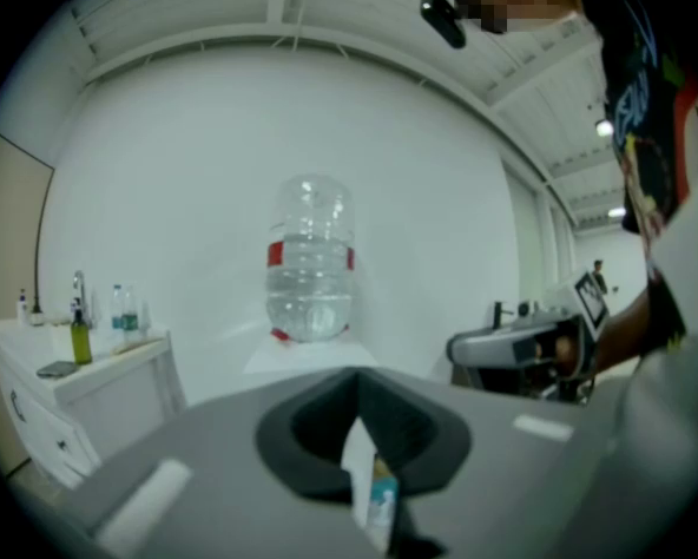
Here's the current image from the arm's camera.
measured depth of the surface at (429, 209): 36.3 inches.
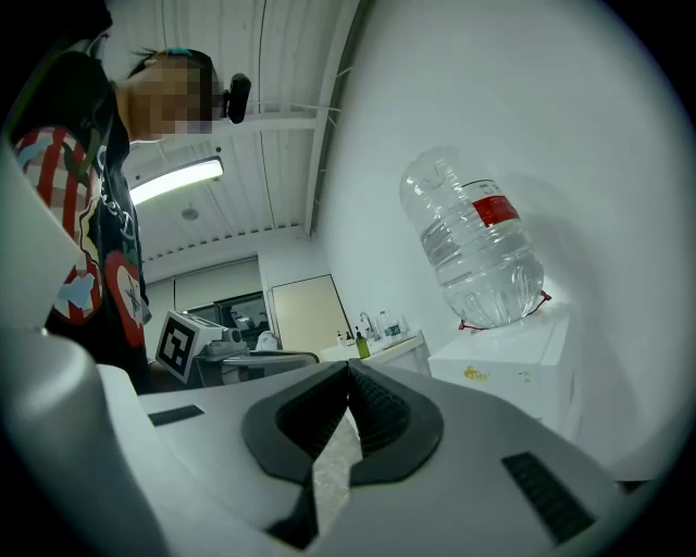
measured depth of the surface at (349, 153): 48.9 inches.
